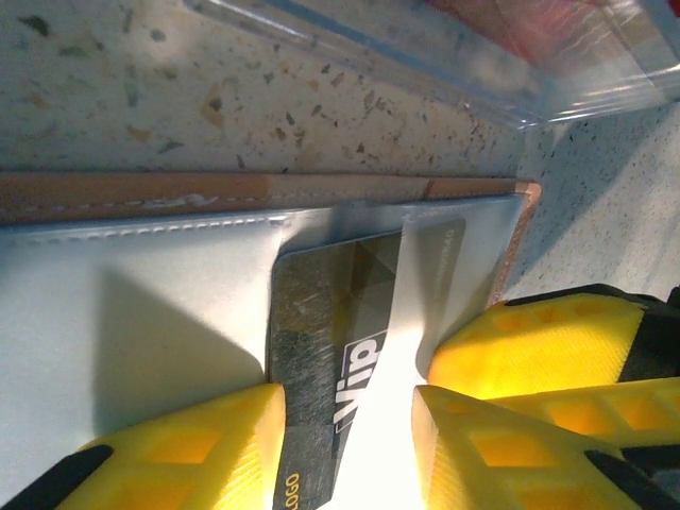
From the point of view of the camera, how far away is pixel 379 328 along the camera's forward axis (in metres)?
0.105

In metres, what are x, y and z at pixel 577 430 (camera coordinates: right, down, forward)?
(0.050, 0.037, 0.086)

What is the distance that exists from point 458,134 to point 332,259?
0.049 meters

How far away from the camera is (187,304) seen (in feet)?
0.231

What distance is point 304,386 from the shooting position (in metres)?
0.096

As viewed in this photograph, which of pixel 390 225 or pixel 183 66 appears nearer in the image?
pixel 183 66

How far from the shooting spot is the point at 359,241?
8.9cm

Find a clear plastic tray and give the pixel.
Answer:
[425,53]

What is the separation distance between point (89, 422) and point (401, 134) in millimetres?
81

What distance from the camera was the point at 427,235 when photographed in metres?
0.103

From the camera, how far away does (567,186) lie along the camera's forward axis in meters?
0.164

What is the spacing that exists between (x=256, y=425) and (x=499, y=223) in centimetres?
9.0

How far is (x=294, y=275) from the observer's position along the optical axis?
3.21 inches

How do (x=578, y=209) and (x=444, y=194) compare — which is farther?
(x=578, y=209)

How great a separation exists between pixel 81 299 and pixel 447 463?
6.0 cm

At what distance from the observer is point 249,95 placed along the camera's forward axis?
67 mm

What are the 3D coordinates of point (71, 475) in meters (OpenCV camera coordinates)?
(-0.037, 0.030, 0.056)

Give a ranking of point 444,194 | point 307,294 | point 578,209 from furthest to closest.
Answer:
1. point 578,209
2. point 444,194
3. point 307,294
